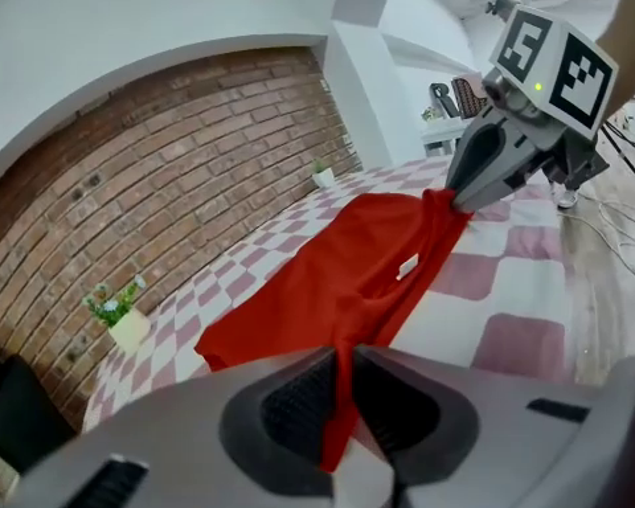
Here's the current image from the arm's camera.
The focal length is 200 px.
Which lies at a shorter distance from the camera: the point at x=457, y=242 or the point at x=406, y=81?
point at x=457, y=242
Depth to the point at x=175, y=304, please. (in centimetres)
50.4
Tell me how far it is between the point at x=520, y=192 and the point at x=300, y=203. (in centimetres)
69.6
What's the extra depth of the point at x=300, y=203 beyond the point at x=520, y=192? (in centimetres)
57.0
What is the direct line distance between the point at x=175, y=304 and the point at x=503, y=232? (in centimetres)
72.1
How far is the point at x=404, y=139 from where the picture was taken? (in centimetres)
94.0
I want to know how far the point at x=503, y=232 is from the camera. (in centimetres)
18.0
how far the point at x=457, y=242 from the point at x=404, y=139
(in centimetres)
100.3
